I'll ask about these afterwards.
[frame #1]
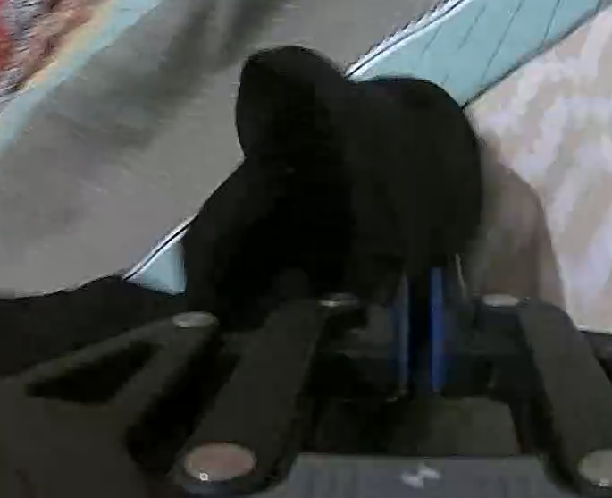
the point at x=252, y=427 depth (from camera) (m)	0.069
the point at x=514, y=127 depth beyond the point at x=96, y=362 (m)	0.209
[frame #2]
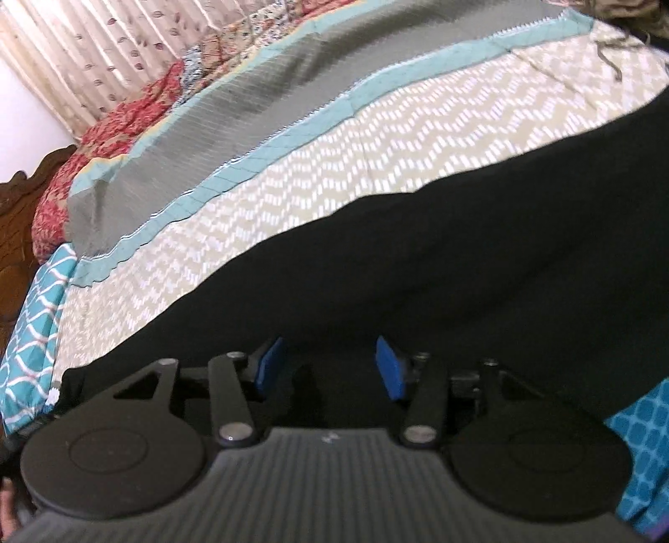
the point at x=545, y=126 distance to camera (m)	0.195
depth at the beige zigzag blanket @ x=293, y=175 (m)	0.354
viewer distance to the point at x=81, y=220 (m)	0.703
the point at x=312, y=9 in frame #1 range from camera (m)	0.497
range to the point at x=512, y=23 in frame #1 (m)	0.325
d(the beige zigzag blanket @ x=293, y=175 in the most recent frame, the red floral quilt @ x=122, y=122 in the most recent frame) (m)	0.993
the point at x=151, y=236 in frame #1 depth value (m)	0.526
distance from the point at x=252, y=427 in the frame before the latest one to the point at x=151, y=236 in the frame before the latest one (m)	0.473
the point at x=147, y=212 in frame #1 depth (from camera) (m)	0.553
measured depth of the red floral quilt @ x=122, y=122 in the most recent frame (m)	0.858
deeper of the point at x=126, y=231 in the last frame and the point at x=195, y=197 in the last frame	point at x=126, y=231 in the last frame
